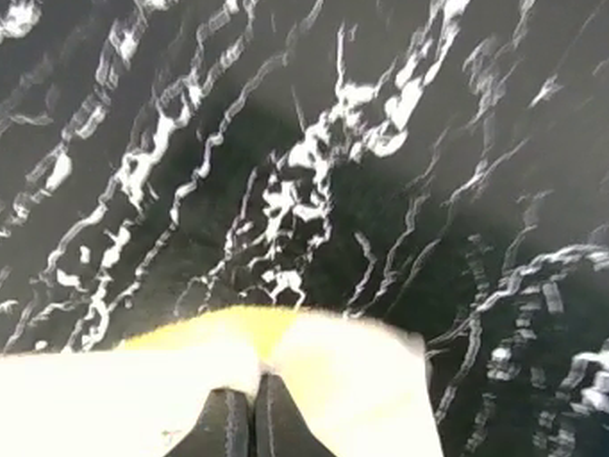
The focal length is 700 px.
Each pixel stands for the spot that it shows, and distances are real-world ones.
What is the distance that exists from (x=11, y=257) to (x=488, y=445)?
1.106 feet

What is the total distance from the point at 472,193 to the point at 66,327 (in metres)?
0.28

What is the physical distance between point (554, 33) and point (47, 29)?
347 mm

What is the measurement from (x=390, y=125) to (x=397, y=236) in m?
0.07

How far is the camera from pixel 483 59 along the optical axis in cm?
45.8

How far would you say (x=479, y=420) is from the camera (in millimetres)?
407

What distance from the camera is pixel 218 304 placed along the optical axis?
0.45 metres

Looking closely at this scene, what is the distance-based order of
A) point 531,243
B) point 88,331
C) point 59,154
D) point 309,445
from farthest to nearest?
point 59,154
point 88,331
point 531,243
point 309,445

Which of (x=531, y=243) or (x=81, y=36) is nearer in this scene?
(x=531, y=243)

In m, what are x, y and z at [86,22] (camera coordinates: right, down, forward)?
(-0.157, -0.148, 0.509)

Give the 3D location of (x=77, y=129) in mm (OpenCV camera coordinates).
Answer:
(-160, -69, 491)

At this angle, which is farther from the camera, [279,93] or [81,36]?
[81,36]

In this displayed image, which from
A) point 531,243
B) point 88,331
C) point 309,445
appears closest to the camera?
point 309,445

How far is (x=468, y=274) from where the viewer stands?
0.43m

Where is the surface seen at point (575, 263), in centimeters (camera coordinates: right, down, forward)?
(15.9, 2.1, 42.0)

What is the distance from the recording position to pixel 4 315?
0.47m

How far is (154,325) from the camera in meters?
0.45

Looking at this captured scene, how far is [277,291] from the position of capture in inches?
17.42

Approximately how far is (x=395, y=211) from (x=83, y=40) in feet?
0.84

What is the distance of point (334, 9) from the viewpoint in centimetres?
48.1

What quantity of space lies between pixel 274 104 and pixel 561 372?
0.24 m

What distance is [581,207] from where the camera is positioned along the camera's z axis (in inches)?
16.82
